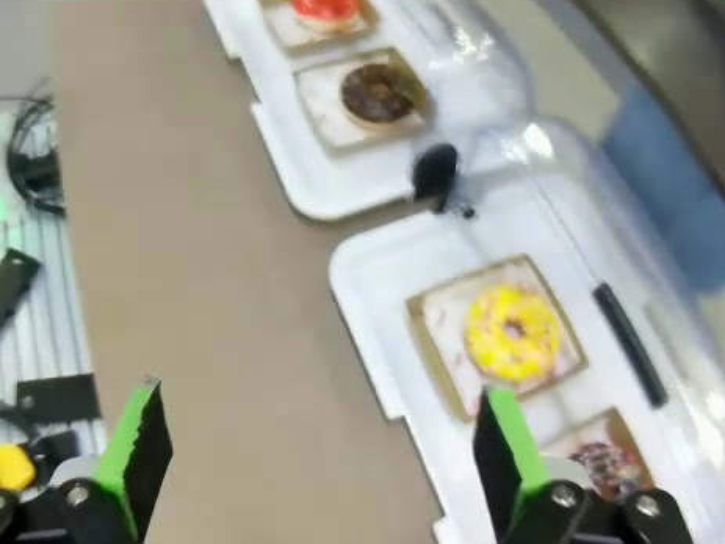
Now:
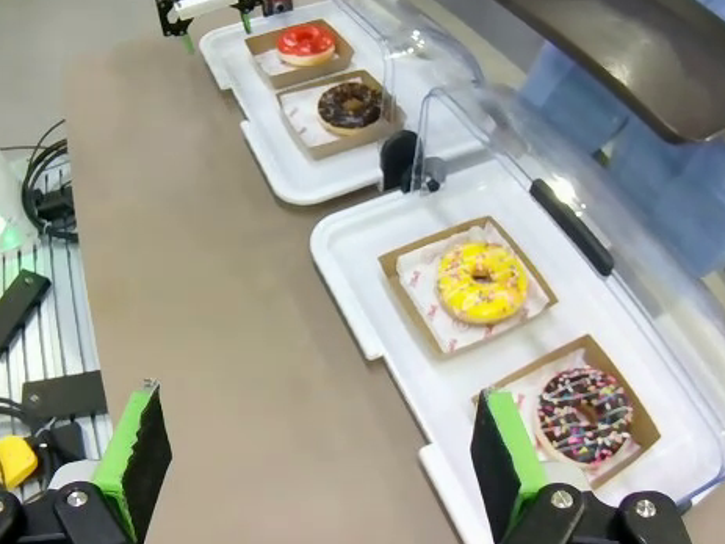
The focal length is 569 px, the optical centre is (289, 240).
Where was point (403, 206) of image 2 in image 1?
[433, 229]
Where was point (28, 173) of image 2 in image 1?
[15, 131]
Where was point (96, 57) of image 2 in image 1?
[87, 2]
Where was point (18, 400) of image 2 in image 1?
[11, 402]
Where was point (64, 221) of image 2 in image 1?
[53, 192]
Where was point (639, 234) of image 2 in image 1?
[697, 352]
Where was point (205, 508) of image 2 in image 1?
out of view
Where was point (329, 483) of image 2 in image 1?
out of view
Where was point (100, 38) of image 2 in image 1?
out of view
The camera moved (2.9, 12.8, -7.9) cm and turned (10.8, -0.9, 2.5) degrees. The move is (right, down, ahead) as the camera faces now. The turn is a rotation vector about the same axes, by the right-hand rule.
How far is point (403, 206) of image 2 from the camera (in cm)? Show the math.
Same point in image 1: (433, 229)
Lens distortion: small
With the camera's turn undone = (433, 229) rotated by (-10.8, 0.9, -2.5) degrees = (446, 331)
Parallax in y = 331 - 206 = 125 px
Pixels from centre = 331 - 240 = 91 px
Depth = (focal length * move down - pixels from centre * move ahead) / parallax = (569 * 12.8 - 91 * (-7.9)) / 125 = (7283.2 - (-718.9)) / 125 = 8002.1 / 125 = 64.0 cm
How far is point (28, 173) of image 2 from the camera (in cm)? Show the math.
Same point in image 1: (15, 131)
Lens distortion: too large to triangulate
Depth by eye: about 94.7 cm
